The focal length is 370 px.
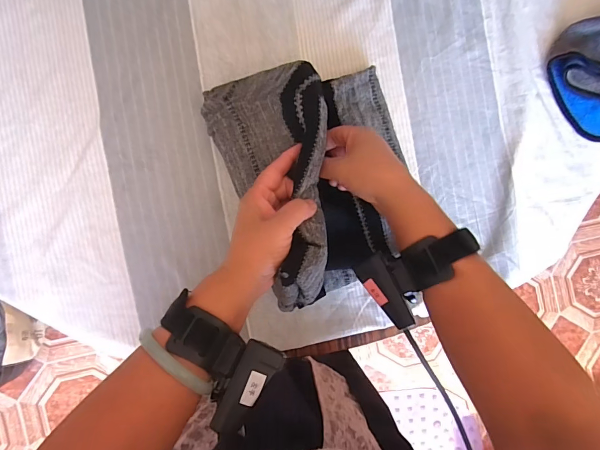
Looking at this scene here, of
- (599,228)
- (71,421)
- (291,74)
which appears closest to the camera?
(71,421)

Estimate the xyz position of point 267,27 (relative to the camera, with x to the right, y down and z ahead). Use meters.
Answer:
(-0.037, -0.226, 0.422)

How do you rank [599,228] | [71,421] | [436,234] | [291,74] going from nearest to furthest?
[71,421] → [436,234] → [291,74] → [599,228]

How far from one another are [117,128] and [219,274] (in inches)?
8.84

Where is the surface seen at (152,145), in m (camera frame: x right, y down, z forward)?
(-0.164, -0.088, 0.410)

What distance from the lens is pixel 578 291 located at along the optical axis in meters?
1.28

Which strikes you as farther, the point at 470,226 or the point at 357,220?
the point at 470,226

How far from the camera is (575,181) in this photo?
1.511ft

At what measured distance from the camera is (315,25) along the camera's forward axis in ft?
1.41

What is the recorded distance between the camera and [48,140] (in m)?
0.40

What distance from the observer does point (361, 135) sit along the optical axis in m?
0.34

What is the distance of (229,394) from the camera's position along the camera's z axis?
0.900 feet

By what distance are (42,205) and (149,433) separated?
285 mm

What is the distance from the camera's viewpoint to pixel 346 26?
0.43 metres

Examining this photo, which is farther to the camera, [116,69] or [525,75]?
[525,75]

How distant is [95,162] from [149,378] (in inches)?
10.15

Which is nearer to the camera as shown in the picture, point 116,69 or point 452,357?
point 452,357

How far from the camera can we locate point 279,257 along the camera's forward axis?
0.30 meters

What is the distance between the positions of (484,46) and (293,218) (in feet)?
1.13

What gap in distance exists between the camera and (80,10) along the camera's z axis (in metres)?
0.40

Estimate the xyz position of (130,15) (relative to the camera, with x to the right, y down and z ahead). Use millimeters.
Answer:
(-187, -231, 406)

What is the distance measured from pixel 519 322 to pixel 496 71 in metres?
0.34

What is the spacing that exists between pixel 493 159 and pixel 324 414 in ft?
1.17
